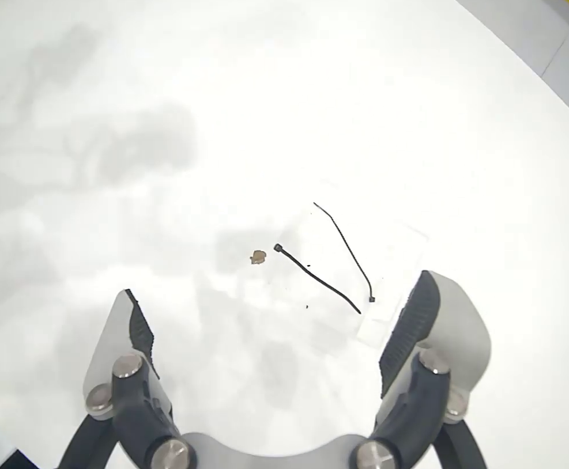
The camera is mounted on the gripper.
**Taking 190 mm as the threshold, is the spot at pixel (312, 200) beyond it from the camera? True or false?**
True.

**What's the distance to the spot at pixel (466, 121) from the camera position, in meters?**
0.289 m.

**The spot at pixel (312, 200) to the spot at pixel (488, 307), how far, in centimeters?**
19.4 cm.

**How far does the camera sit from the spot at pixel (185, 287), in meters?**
0.226 m.

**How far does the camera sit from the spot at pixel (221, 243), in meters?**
0.236 m.

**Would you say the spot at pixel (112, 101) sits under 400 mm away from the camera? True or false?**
True.

